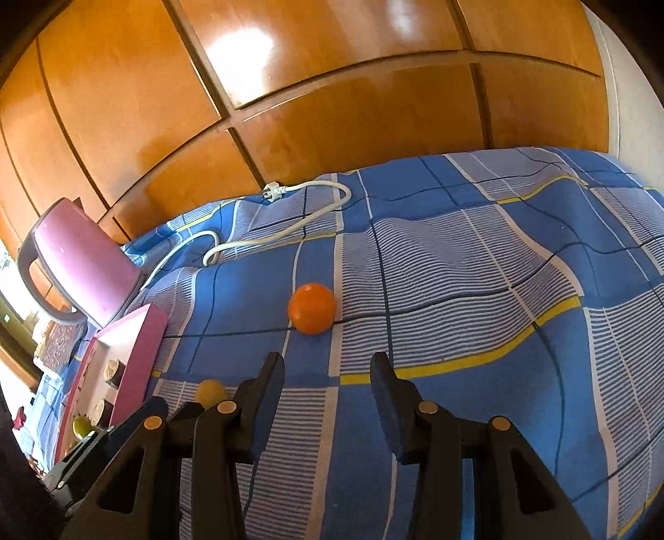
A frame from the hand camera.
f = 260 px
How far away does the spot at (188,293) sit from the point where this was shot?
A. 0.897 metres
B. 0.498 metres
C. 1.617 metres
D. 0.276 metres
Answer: D
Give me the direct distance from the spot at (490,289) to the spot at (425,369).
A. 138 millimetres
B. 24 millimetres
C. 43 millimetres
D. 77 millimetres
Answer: D
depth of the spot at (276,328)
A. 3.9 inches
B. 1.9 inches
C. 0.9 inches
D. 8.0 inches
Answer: D
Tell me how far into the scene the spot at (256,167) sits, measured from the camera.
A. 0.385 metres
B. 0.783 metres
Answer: A
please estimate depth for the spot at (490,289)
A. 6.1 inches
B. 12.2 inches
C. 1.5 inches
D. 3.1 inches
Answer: A
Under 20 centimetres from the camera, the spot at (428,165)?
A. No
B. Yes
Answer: A
